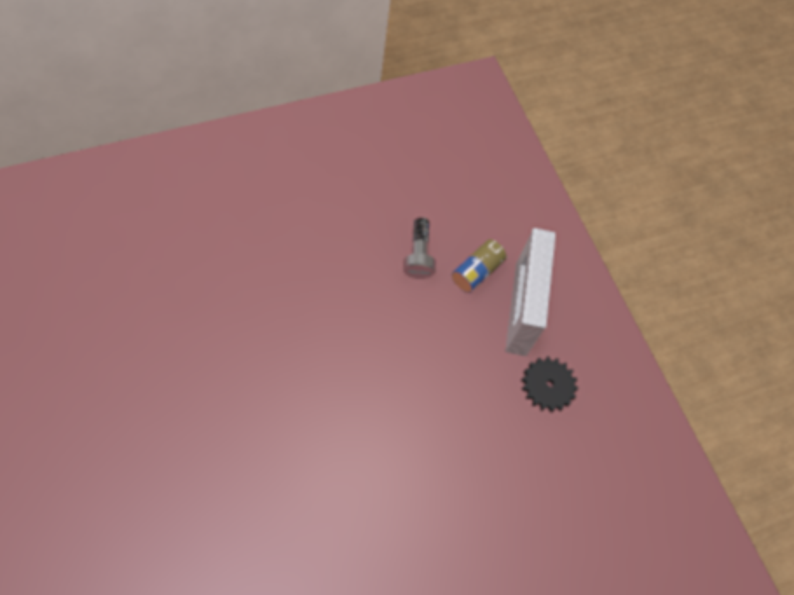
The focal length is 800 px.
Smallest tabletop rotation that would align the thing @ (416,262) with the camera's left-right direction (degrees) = 87
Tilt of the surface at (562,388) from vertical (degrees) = 89
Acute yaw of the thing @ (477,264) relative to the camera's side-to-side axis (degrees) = 46
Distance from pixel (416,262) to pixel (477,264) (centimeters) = 5.7
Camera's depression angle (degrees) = 64
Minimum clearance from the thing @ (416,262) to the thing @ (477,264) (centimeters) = 1.5
